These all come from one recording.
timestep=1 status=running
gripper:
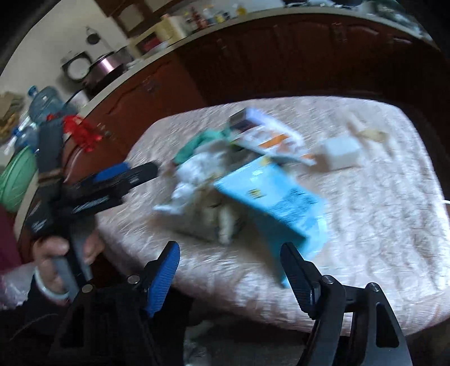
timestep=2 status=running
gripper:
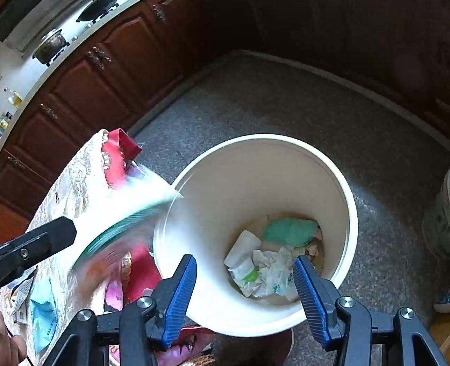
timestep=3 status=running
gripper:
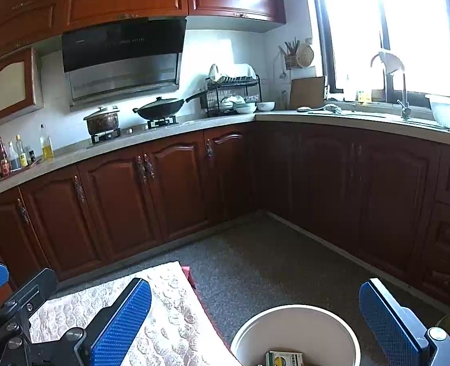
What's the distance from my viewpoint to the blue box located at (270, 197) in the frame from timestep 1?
0.163 m.
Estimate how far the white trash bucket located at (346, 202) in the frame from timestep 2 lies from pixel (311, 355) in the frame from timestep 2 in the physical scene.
0.540 m.
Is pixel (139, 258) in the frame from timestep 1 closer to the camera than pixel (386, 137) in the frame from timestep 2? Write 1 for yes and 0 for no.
1
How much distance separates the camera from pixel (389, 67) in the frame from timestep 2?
0.581 m.
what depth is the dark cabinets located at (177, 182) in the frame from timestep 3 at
1.576 m.
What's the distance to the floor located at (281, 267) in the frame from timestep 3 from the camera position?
1.346 m.
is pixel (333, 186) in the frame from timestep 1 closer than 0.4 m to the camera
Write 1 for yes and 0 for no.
1
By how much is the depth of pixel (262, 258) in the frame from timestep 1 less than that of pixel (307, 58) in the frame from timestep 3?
1.616 m.
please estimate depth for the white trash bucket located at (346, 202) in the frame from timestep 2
0.222 m.
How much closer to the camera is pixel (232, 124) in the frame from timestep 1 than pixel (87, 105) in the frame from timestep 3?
1.424 m.
